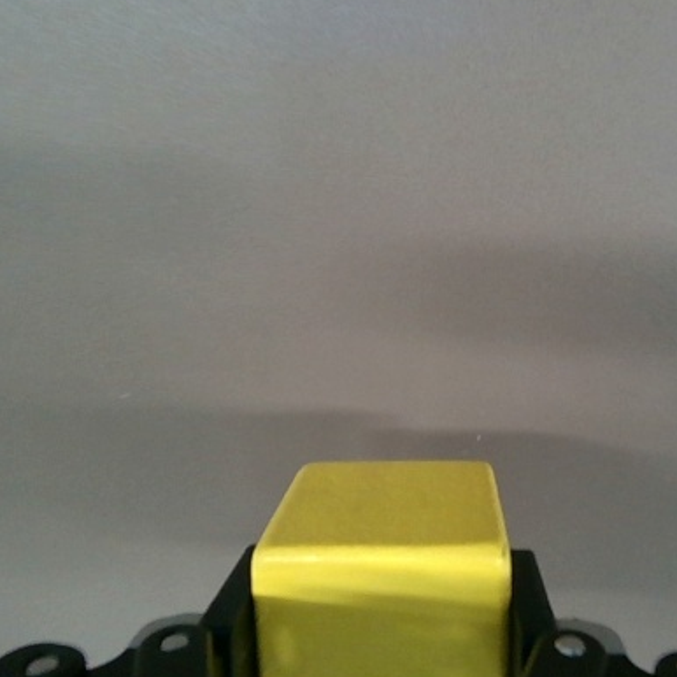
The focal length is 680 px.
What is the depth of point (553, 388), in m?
0.22
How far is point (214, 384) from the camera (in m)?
0.22
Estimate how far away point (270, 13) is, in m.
0.18
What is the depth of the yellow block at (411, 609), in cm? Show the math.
Real span ≈ 4.9 cm
Edge pixels: (256, 609), (505, 609)
Apparent span = 505 − 256 = 249 px
Distance = focal length × real span / apparent span = 680 × 4.9 / 249 = 13.4 cm
